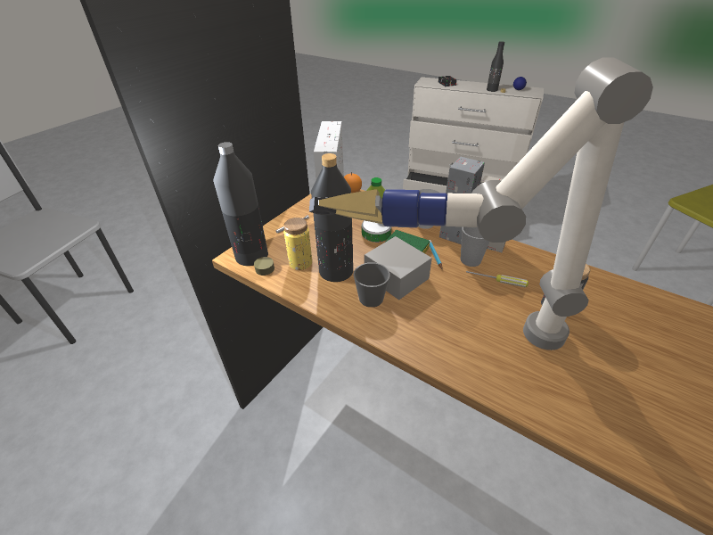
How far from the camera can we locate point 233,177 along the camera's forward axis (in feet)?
2.89

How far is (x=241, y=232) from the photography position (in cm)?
96.4

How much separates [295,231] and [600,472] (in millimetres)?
745

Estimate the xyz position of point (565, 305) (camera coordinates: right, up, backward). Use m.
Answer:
(0.389, -0.071, -0.737)

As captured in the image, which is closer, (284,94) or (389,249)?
(389,249)

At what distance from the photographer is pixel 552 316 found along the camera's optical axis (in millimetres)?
778

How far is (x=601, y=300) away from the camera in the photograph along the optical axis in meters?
0.92

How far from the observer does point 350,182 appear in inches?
49.59

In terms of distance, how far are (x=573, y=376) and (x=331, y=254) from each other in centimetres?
56.1

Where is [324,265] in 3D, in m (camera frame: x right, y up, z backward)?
(-0.076, 0.005, -0.957)

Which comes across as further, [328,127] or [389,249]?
[328,127]

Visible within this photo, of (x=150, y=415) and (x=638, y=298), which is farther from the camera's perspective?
(x=150, y=415)

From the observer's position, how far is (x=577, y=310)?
74.6 cm

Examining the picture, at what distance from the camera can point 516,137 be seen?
215.0 cm

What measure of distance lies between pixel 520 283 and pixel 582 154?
0.43 m

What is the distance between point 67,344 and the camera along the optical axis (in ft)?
6.39

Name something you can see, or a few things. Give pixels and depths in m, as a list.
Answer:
- bottle (332, 226): 0.875 m
- jar (298, 243): 0.957 m
- cup (371, 278): 0.939 m

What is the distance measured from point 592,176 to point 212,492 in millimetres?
1536
